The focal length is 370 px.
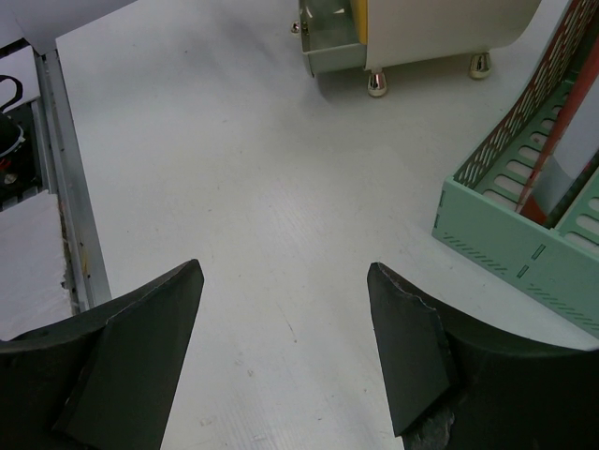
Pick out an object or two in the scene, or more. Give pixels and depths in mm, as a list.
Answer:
- rack (524, 234): 265 mm

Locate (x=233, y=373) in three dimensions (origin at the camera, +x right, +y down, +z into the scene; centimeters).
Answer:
(-5.9, 12.7, 32.6)

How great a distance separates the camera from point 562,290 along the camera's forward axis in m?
0.276

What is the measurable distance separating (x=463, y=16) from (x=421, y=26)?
0.040 m

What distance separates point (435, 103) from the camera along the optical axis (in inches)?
17.43

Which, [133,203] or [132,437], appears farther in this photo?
[133,203]

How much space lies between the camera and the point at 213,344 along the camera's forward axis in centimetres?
34.3

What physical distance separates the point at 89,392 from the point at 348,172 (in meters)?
0.370

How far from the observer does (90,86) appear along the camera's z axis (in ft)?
1.995

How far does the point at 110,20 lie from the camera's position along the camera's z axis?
0.714 m

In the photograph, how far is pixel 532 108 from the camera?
0.369 m

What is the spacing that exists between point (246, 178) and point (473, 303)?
0.277 m

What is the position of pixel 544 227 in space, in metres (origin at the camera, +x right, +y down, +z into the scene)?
(0.170, -0.002, 0.252)

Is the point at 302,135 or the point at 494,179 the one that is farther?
the point at 302,135

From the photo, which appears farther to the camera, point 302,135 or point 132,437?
point 302,135

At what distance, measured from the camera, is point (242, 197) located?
0.426 m

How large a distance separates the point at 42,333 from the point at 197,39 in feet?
2.135

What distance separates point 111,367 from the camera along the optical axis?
0.263 feet
